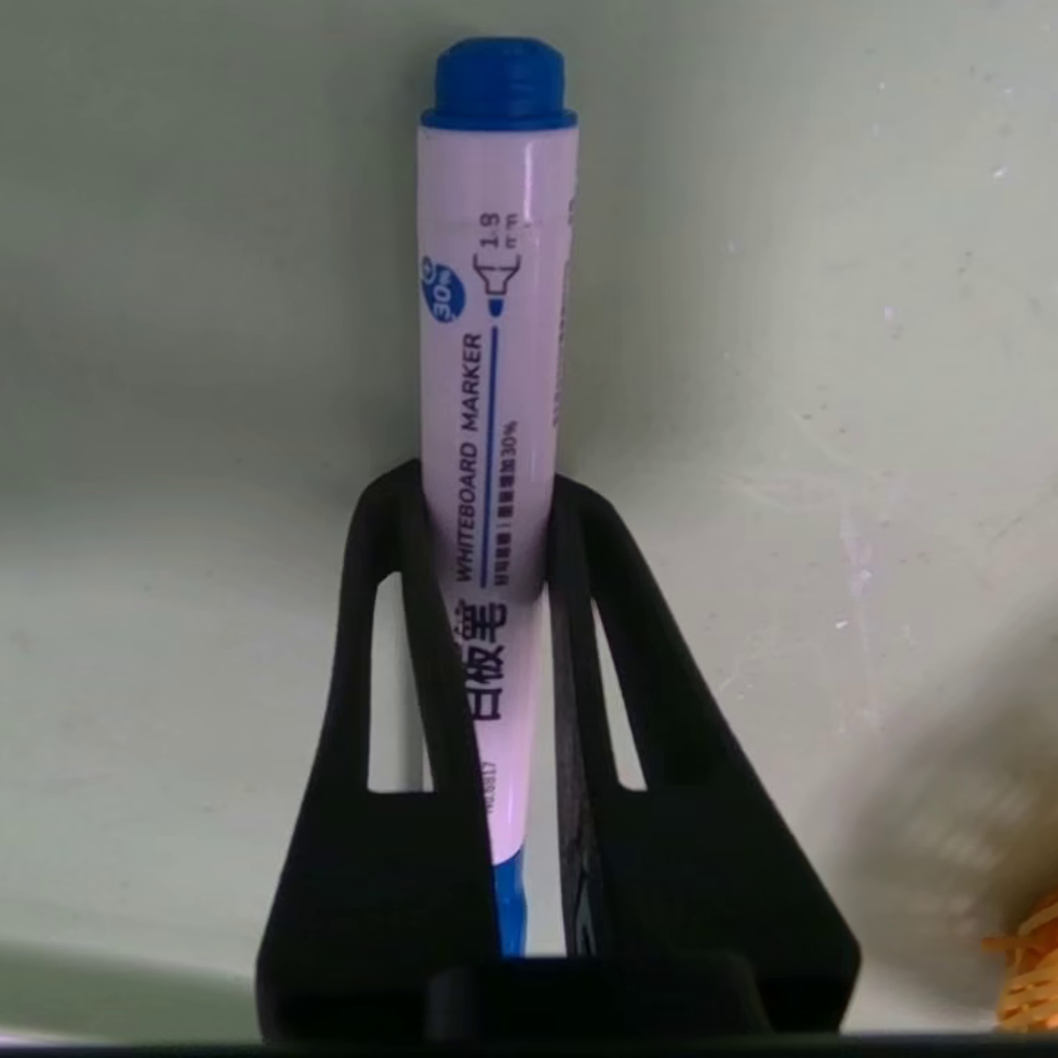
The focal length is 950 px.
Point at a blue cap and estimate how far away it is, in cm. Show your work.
Position in the image: (495, 71)
Edge pixels: (435, 83), (563, 83)
Apparent size = 563 − 435 = 128 px
True size ≈ 1.4 cm
Depth = focal length × true size / apparent size = 950 × 1.4 / 128 = 10.4 cm
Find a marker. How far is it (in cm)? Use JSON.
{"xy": [495, 152], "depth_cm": 11.2}
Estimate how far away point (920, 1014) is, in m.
0.187
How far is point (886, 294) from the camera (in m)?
0.116
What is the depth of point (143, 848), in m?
0.153
